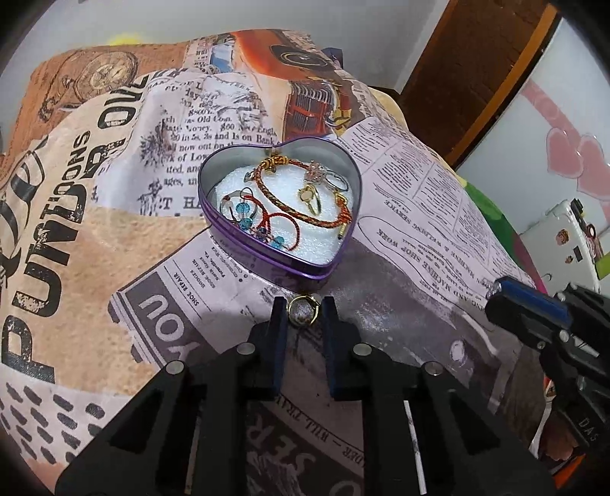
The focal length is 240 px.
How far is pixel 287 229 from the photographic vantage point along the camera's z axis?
4.78 inches

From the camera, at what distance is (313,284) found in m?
0.122

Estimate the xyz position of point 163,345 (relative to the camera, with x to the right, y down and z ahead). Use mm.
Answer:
(-70, 49, 92)

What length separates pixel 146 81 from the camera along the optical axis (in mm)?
161

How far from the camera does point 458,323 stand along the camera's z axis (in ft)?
0.410

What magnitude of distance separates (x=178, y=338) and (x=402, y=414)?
0.337 ft

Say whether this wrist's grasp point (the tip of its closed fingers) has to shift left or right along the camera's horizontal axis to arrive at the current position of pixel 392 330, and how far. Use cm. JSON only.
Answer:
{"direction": "right", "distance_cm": 4.9}

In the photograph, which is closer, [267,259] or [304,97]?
[267,259]

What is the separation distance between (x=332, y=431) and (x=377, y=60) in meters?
2.026

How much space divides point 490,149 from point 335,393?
1.206 meters

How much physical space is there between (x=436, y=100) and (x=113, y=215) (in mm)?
2026

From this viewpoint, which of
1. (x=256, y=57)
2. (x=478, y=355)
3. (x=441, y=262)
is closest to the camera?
(x=478, y=355)

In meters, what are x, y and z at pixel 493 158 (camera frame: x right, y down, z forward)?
(0.870, -0.405, 0.768)

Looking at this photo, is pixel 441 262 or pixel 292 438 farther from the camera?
pixel 441 262

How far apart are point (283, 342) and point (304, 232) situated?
56 mm

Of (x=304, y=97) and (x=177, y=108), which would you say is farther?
(x=304, y=97)

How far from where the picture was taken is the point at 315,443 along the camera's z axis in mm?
82

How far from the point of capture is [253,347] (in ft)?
0.260

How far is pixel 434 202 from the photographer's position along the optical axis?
0.189 m

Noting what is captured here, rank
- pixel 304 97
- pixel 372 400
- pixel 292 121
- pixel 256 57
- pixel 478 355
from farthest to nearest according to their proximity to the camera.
pixel 256 57, pixel 304 97, pixel 292 121, pixel 478 355, pixel 372 400

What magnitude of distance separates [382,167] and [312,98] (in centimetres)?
12.1

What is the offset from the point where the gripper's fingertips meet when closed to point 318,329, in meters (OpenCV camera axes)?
(0.007, 0.009, -0.013)

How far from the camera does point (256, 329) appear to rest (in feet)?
0.309

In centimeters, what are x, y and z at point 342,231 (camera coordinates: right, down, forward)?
(1.9, -0.7, 11.9)

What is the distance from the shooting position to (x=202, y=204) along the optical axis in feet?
0.389

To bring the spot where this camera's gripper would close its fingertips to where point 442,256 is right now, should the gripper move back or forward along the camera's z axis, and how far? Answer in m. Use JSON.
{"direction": "forward", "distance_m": 0.023}

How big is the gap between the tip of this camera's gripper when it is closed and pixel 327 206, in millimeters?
59
